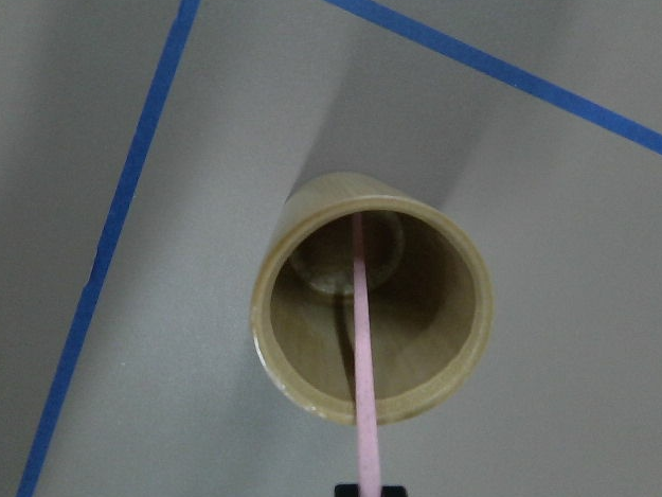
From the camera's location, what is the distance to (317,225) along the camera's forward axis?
164mm

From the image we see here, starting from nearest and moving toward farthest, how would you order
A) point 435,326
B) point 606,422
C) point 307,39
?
point 435,326
point 307,39
point 606,422

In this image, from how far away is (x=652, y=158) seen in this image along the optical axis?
28.9 centimetres

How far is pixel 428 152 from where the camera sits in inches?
11.16

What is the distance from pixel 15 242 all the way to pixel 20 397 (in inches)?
3.92

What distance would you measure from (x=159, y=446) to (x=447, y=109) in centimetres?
27.5

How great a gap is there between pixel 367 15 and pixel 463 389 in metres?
0.233

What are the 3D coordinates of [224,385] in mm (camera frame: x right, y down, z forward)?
(-67, 86, 309)

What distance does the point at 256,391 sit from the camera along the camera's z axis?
12.27 inches

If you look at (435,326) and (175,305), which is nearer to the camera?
(435,326)

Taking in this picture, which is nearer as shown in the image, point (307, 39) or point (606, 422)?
point (307, 39)

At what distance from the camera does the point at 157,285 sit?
0.294m

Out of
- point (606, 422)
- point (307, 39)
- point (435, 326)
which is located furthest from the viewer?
point (606, 422)

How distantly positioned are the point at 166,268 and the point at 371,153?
5.46 inches

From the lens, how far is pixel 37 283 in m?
0.290

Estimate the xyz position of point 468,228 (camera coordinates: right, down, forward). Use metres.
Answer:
(0.083, -0.012, 0.295)

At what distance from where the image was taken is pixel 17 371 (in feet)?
0.987

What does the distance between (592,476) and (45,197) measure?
1.288ft

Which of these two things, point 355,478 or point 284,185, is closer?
point 284,185

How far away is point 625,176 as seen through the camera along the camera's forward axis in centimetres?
29.1

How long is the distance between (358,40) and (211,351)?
7.97 inches

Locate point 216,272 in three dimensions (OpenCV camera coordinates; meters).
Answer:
(-0.069, 0.015, 0.294)

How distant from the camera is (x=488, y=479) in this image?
0.331 metres
